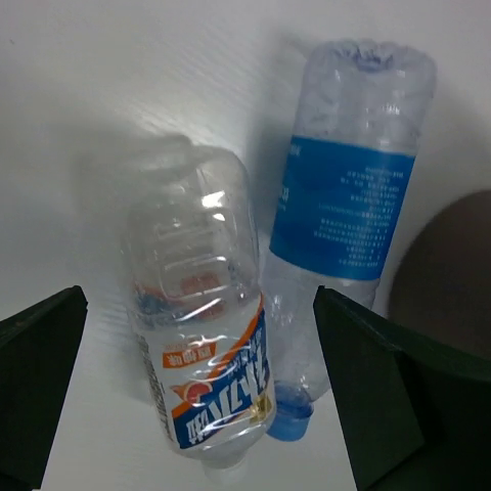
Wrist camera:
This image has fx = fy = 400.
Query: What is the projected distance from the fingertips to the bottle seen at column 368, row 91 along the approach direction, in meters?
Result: approximately 0.094 meters
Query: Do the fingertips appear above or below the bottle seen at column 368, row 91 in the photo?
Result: below
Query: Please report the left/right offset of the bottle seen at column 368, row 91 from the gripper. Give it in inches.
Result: right by 3.1 inches
